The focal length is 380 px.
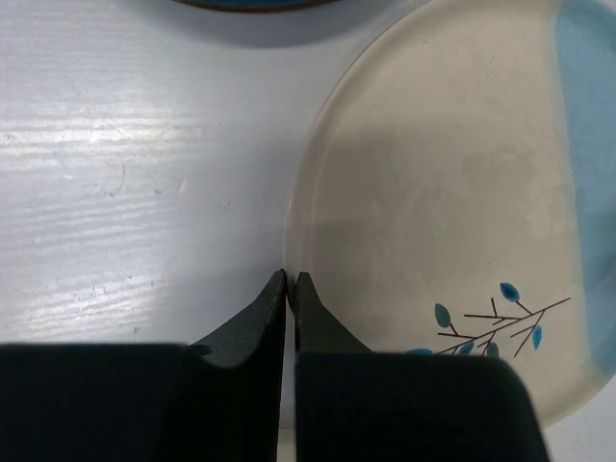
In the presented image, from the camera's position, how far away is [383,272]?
160 mm

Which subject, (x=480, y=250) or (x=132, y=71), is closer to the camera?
(x=132, y=71)

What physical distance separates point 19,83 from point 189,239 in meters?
0.075

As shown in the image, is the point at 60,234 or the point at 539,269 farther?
the point at 539,269

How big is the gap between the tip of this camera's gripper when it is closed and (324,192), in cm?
3.6

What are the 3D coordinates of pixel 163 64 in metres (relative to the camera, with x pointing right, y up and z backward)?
(-0.050, 0.059, -0.132)

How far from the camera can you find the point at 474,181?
6.41 inches

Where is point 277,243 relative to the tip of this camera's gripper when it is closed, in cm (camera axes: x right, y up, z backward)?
(-0.6, 1.3, -0.4)

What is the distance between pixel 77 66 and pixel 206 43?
1.73 inches

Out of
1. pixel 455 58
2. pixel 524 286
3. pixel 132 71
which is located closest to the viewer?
pixel 132 71

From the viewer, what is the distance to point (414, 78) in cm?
15.1

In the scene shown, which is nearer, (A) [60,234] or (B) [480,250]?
(A) [60,234]

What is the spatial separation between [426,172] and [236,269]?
0.088 meters

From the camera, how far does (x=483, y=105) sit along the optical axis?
0.521 feet

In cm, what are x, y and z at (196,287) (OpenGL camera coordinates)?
(-4.3, -2.1, -14.9)

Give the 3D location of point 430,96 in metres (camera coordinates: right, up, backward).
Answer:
(0.051, 0.056, -0.153)

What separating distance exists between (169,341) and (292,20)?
13.2cm

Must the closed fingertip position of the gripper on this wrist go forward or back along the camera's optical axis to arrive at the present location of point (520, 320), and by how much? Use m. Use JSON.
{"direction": "forward", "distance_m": 0.031}

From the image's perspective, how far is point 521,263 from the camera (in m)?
0.175

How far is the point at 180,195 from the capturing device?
141 mm

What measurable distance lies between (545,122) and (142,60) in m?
0.168

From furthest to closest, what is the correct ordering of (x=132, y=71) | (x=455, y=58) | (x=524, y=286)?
1. (x=524, y=286)
2. (x=455, y=58)
3. (x=132, y=71)

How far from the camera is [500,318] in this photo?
177mm

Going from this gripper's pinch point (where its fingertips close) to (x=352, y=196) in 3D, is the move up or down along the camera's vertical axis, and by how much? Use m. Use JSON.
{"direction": "up", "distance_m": 0.032}

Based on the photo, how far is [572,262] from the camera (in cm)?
18.2

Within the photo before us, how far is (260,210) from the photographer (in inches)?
5.87

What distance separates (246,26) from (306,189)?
6.3 cm
